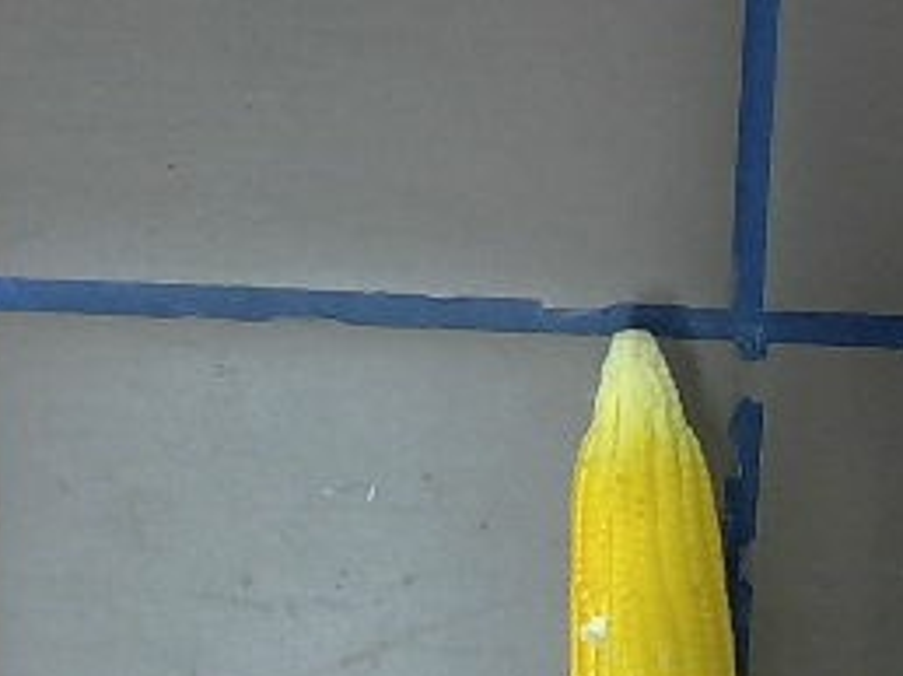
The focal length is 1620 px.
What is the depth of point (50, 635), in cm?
50.7
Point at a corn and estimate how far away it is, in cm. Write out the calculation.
Pixel: (652, 649)
Endpoints: (572, 647), (730, 639)
Apparent span = √((730 - 572)² + (647 - 639)²) = 158 px
Physical span ≈ 4.5 cm
Distance from the camera = focal length · physical span / apparent span = 1620 · 4.5 / 158 = 46.1 cm
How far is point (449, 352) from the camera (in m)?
0.489
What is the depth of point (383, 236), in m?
0.483
